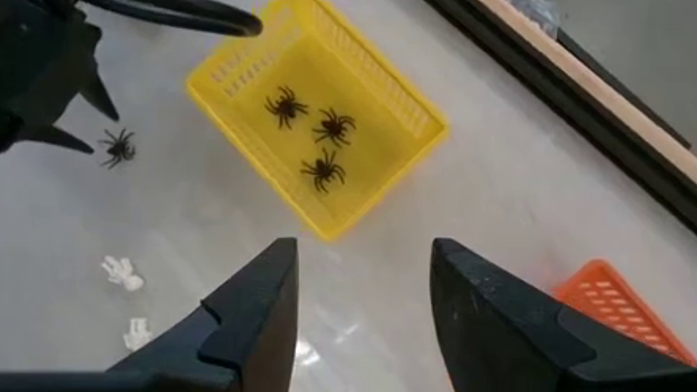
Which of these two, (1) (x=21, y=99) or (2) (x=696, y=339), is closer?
(1) (x=21, y=99)

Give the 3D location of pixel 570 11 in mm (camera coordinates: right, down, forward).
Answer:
(538, -448, 1246)

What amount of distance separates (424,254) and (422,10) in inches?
7.48

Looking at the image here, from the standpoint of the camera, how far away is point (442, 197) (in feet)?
1.26

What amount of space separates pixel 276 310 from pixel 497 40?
0.36 meters

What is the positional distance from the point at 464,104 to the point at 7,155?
1.223 feet

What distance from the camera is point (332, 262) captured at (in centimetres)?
38.2

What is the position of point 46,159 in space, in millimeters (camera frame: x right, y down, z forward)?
(-247, -30, 406)

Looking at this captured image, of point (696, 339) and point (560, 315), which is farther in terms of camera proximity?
point (696, 339)

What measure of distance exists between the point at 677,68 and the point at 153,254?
1.28 meters

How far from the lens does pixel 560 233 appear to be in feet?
1.23

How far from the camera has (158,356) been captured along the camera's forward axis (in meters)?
0.06

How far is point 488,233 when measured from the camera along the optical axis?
0.38 meters

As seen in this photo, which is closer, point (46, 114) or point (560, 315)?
point (560, 315)

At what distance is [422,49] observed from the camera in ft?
1.30

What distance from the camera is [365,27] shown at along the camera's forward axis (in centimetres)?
40.3

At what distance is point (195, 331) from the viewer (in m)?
0.07

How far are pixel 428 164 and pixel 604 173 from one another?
12.7cm

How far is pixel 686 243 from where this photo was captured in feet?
1.21

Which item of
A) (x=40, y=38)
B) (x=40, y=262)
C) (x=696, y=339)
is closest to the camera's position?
(x=40, y=38)

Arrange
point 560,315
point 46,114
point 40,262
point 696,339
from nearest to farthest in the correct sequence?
point 560,315
point 46,114
point 696,339
point 40,262

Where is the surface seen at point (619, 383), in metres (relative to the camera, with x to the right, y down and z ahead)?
(0.028, 0.020, 0.055)

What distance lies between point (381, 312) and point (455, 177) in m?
0.11
